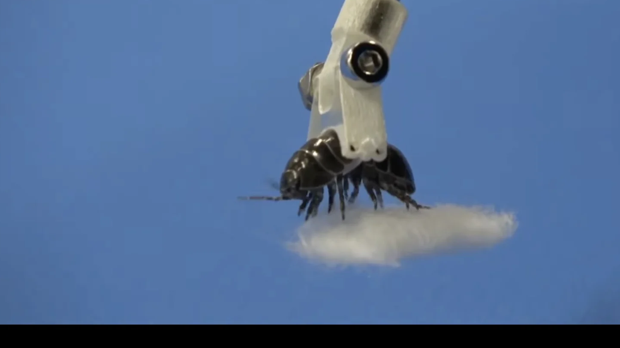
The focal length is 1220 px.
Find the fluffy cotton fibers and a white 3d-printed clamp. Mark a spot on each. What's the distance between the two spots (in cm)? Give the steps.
Fluffy cotton fibers: pixel (398, 234), depth: about 10.7 cm
White 3d-printed clamp: pixel (358, 74), depth: about 10.4 cm
Difference in the image plane: about 1.4 cm
Depth difference = 10.7 - 10.4 = 0.3 cm
Distance = sqrt(difference in the image plane^2 + depth difference^2) = sqrt(1.4^2 + 0.3^2) = 1.4 cm
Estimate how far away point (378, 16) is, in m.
0.106
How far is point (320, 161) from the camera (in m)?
0.104
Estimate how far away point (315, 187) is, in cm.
10.4
